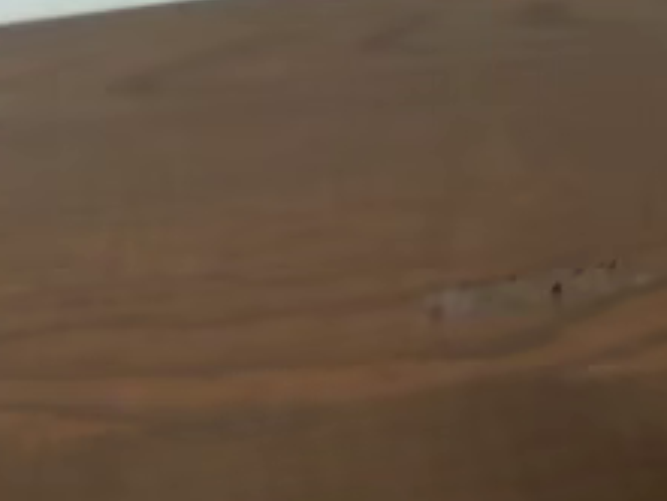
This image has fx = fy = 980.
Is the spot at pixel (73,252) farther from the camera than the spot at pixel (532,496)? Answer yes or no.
Yes.

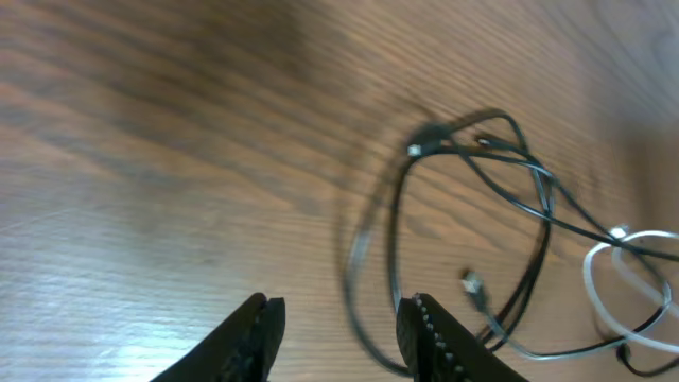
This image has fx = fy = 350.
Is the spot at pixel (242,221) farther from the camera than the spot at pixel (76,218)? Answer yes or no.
Yes.

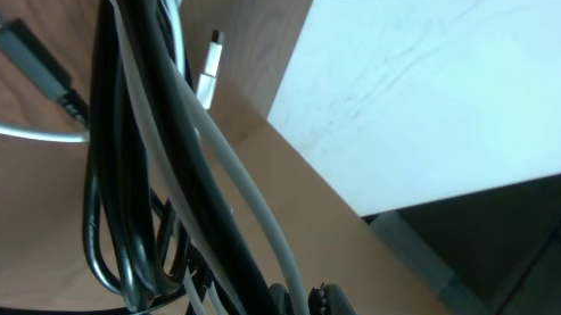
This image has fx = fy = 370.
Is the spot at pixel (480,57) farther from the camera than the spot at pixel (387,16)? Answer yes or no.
No.

